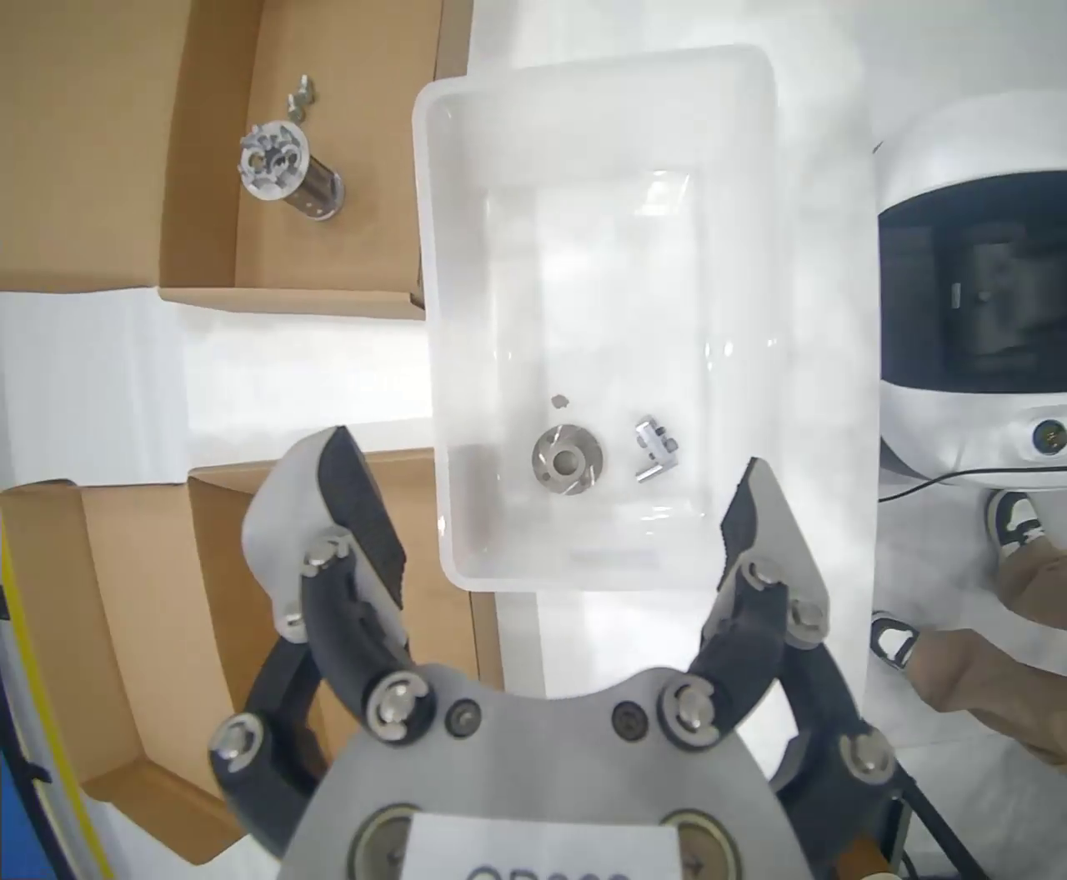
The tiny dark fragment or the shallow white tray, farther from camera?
the tiny dark fragment
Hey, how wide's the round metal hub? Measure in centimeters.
roughly 5.6 cm
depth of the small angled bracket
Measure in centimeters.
roughly 30.4 cm
